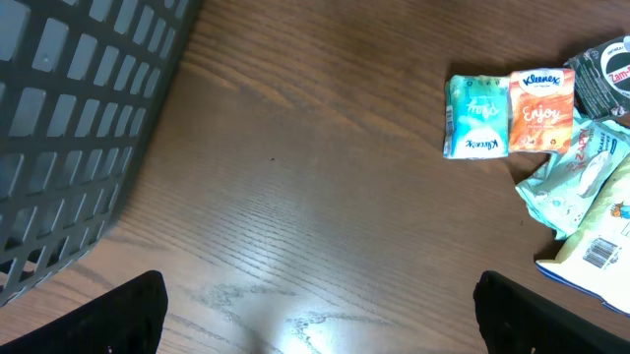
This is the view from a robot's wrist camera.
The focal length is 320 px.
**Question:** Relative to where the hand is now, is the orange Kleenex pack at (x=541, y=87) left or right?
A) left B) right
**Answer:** B

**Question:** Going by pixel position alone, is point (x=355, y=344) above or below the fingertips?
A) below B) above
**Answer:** A

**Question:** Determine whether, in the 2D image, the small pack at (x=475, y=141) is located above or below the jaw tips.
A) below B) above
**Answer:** B

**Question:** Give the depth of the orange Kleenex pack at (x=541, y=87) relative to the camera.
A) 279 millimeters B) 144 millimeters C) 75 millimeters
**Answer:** A

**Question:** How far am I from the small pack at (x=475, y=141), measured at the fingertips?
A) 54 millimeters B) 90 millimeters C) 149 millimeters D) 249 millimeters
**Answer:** D

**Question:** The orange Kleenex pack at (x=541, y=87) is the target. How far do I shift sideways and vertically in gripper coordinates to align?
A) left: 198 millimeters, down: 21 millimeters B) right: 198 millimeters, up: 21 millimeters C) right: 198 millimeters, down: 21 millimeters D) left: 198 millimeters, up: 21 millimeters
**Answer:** B

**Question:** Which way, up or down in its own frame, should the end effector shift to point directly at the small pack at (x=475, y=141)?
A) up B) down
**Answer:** B

